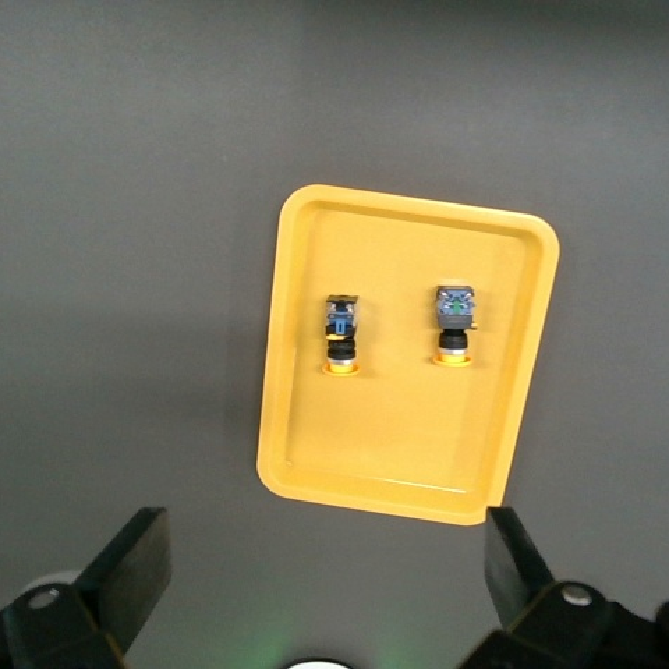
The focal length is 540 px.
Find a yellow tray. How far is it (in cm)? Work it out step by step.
Location: (406, 438)
Endpoints: (378, 511), (424, 200)
Apparent size = √((424 − 378)² + (511 − 200)²) = 314 px
Physical size ≈ 33.2 cm
Distance from the camera = focal length × physical size / apparent size = 540 × 33.2 / 314 = 57.1 cm
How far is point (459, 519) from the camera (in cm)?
58.4
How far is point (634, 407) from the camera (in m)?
0.563
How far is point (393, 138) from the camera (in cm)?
51.3
